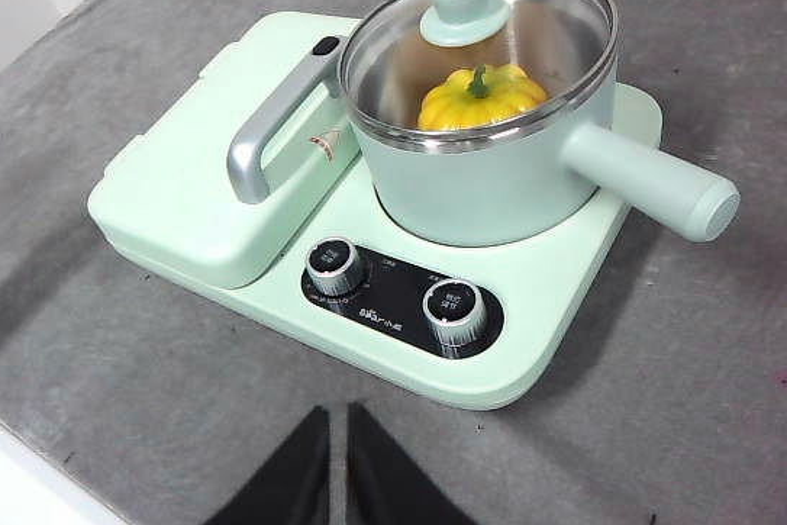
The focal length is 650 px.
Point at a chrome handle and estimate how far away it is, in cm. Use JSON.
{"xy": [273, 119], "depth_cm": 42.5}
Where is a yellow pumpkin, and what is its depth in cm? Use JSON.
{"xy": [481, 99], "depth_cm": 39.9}
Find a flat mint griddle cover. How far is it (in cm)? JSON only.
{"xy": [200, 180], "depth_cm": 46.5}
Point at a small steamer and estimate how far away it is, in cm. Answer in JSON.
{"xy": [483, 155], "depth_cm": 33.9}
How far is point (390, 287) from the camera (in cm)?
39.7
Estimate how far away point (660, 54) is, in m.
0.532
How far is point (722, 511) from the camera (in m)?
0.325
